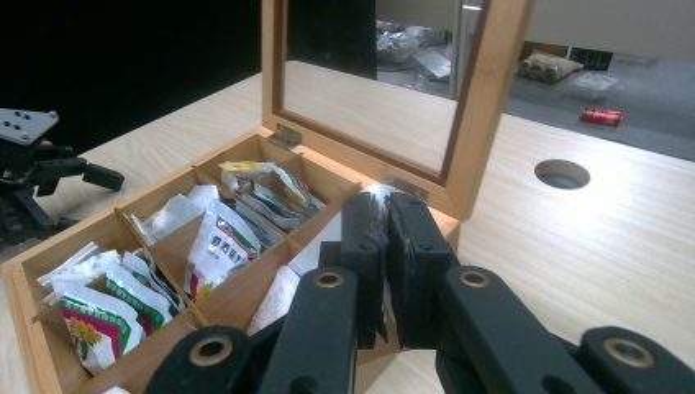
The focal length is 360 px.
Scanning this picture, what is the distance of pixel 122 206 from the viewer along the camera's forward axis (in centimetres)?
28.7

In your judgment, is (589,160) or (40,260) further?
(589,160)

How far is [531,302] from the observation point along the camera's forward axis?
25.9 cm

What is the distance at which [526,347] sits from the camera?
52mm

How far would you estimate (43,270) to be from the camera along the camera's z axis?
0.857ft

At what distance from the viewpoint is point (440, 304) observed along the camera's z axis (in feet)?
0.243

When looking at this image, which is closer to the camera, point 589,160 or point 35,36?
point 589,160

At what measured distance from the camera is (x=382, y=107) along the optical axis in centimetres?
26.8

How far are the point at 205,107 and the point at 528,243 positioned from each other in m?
0.518

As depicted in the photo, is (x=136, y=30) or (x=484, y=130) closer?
(x=484, y=130)

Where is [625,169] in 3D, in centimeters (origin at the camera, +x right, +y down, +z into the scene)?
(27.7, -2.7, 35.1)

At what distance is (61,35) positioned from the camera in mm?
714

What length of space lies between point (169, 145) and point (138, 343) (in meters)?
0.379

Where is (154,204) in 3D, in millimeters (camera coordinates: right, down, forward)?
(-163, 6, 302)

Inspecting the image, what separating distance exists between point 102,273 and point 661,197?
0.458 m

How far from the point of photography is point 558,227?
1.011ft

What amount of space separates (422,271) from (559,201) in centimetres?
31.6
